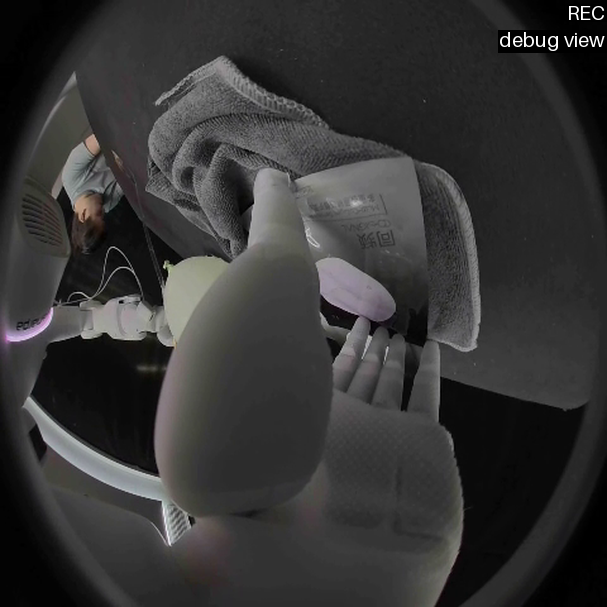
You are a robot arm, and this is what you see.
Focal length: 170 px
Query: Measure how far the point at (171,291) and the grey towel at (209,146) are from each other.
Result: 26 centimeters
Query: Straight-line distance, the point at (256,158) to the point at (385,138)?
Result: 7 centimeters
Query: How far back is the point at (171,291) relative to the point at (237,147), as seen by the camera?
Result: 18 centimeters
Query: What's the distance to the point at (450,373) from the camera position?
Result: 20 centimeters
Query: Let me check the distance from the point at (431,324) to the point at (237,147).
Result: 18 centimeters
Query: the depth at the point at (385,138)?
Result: 5 centimeters
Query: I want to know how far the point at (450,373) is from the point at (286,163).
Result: 30 centimeters
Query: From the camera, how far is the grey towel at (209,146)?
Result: 8 centimeters
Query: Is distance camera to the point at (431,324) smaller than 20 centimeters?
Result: yes
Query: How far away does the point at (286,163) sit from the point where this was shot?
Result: 7 centimeters
